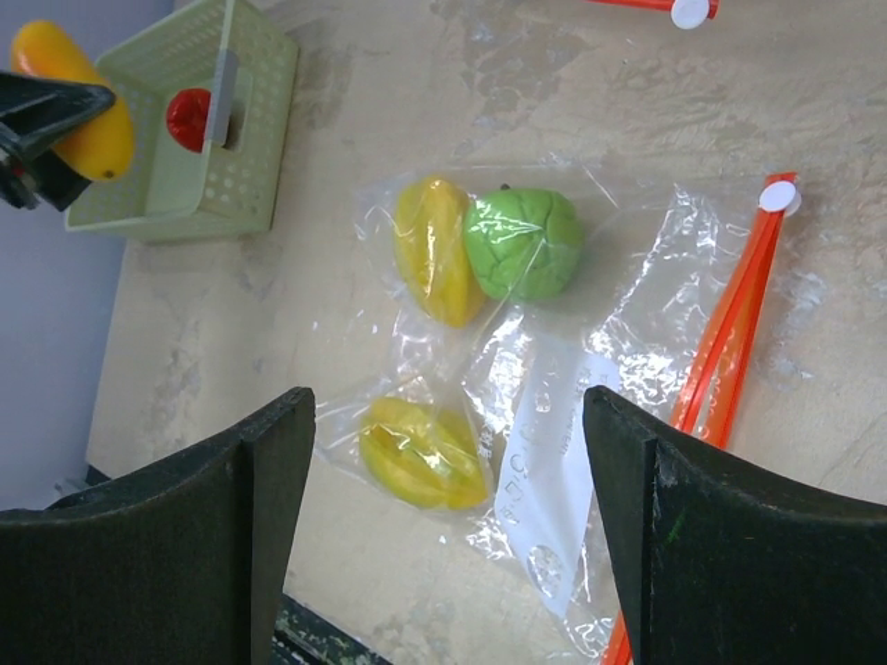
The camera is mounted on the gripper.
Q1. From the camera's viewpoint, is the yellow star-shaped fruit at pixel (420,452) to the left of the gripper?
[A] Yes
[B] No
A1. [A]

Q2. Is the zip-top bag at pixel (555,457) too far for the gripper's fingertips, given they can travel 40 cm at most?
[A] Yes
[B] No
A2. [B]

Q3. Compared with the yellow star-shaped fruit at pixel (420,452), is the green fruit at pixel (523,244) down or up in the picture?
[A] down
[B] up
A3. [B]

